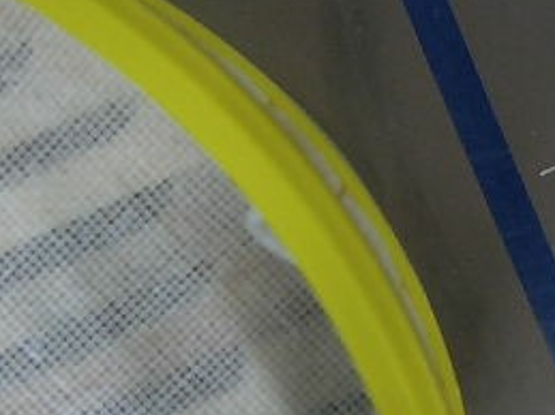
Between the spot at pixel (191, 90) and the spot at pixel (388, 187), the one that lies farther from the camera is the spot at pixel (388, 187).
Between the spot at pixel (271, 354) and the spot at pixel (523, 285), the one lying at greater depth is the spot at pixel (523, 285).
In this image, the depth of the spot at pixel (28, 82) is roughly 14.8 centimetres.
